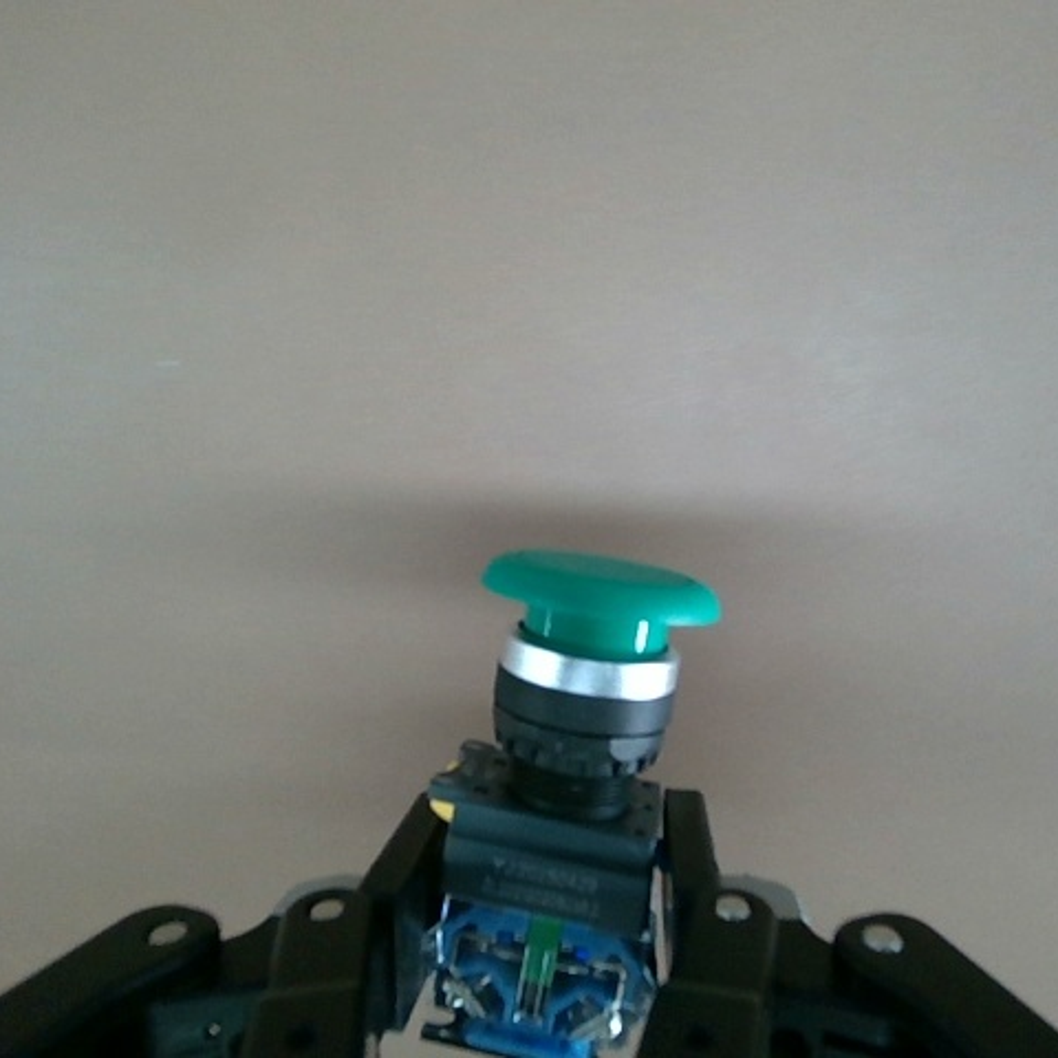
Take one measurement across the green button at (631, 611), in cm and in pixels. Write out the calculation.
Physical span ≈ 3.7 cm
Opposite edges: (494, 592), (713, 623)
Span in pixels = √((713 - 494)² + (623 - 592)²) = 221 px
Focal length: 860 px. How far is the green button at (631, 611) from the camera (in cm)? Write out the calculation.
Distance = focal length × physical span / span in pixels = 860 × 3.7 / 221 = 14.4 cm
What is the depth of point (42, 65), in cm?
29.7
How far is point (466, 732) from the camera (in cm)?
31.0
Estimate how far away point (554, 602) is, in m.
0.135
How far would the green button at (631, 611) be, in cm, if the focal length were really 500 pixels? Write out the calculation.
Distance = focal length × physical span / span in pixels = 500 × 3.7 / 221 = 8.4 cm
